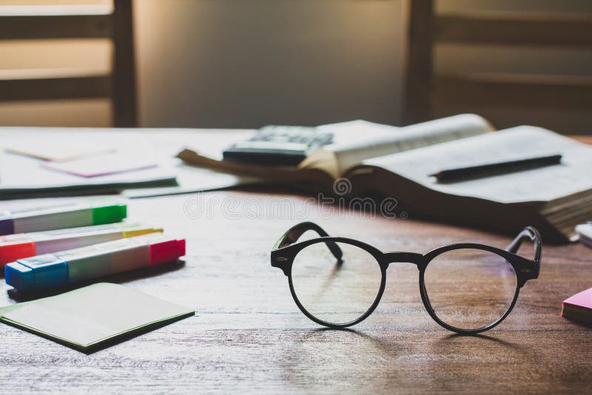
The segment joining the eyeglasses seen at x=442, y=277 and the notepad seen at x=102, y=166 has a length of 328 millimeters.
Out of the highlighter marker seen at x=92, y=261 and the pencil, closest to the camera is the highlighter marker.
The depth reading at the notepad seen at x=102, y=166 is 840 millimeters.
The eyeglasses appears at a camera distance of 631 millimeters.
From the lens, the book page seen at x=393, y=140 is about 843 millimeters away.
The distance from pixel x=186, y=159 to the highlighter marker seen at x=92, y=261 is 299 millimeters.
